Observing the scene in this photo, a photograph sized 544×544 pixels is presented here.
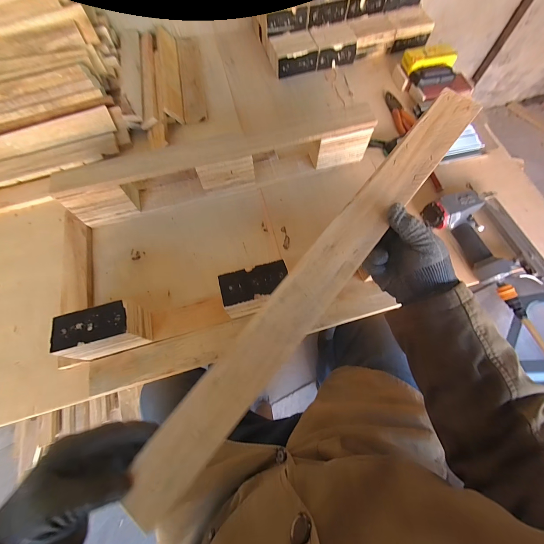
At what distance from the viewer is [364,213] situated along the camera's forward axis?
1.098ft

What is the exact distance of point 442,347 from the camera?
306mm

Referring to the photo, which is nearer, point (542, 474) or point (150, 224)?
point (542, 474)

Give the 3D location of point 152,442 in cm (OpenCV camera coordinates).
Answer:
(-12.8, 18.3, 28.2)

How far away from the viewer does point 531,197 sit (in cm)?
61.0

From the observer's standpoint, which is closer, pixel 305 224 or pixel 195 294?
pixel 195 294

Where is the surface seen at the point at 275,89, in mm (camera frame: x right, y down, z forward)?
(11, -523, 752)

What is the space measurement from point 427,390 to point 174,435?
0.993 ft

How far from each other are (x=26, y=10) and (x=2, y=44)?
0.330ft

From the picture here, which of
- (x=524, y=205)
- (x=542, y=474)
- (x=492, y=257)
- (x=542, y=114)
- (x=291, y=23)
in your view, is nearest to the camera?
(x=542, y=474)

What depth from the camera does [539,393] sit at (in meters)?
0.278

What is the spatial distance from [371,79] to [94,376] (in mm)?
996

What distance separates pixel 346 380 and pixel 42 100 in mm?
942

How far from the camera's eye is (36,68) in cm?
66.3

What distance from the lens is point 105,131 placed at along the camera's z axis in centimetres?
66.6

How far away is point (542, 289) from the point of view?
1.096 meters

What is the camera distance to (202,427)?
283 mm

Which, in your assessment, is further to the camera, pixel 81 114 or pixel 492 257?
pixel 81 114

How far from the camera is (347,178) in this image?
0.630 m

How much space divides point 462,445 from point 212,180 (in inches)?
23.07

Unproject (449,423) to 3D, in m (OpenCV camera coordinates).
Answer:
(0.205, 0.175, 0.303)

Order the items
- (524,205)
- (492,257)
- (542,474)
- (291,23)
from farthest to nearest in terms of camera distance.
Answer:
(291,23) > (524,205) > (492,257) > (542,474)

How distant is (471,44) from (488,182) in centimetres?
90.5
